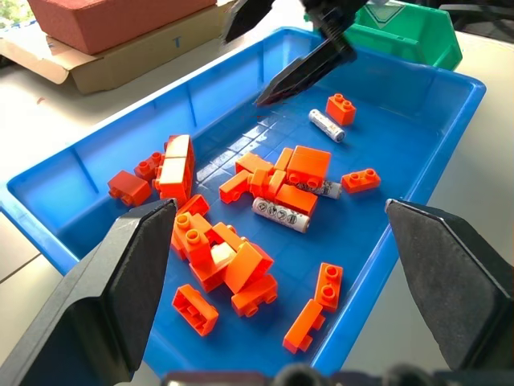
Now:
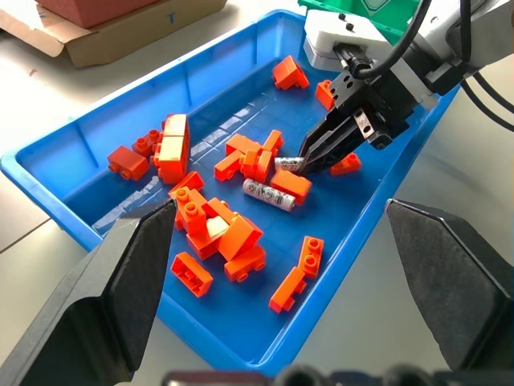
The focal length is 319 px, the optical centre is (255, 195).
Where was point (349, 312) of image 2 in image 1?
[377, 351]
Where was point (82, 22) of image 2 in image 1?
[87, 49]
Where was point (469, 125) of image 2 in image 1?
[496, 134]
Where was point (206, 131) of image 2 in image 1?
[212, 152]
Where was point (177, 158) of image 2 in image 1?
[179, 181]
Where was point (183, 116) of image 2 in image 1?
[186, 136]
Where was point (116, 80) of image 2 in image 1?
[121, 105]
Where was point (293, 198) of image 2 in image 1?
[307, 217]
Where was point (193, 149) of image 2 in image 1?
[198, 172]
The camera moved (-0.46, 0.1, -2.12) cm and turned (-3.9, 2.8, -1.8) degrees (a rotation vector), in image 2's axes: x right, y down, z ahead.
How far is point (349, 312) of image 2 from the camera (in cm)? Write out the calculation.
Same point in image 1: (377, 351)
Lens distortion: small
Without the rotation = (377, 351) rotated by (3.9, -2.8, 1.8) degrees = (352, 326)
Shift in y = 326 − 312 = 14 px
Pixels from centre = 326 − 195 = 131 px
Depth = (focal length × move down − pixels from centre × move ahead) ÷ shift = (319 × 0.1 − 131 × (-2.12)) ÷ 14 = (31.9 − (-277.72)) ÷ 14 = 309.62 ÷ 14 = 22.1 cm
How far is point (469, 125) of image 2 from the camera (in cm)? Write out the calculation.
Same point in image 1: (496, 134)
Lens distortion: small
Without the rotation = (496, 134) rotated by (3.9, -2.8, 1.8) degrees = (478, 121)
Shift in x = 478 − 469 = 9 px, too small to triangulate
Depth ≈ 34.7 cm
